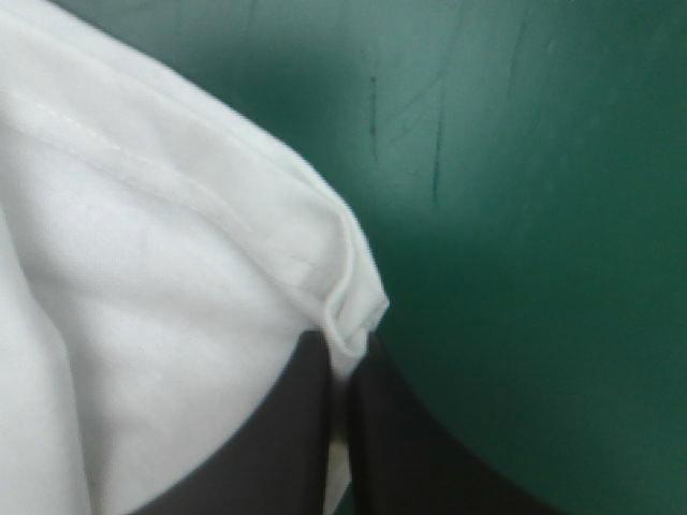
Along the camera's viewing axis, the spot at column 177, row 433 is 11.8 centimetres out.
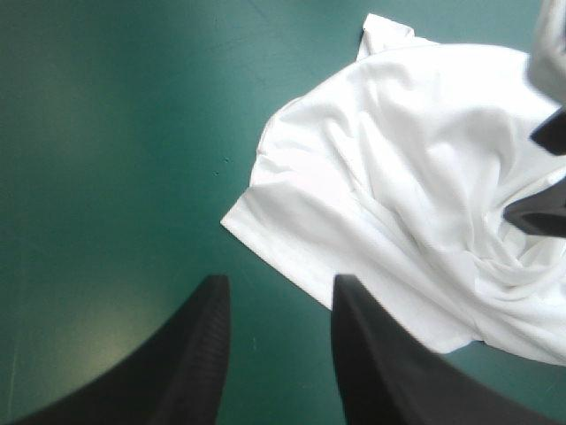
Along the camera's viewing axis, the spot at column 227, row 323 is 11.3 centimetres out.
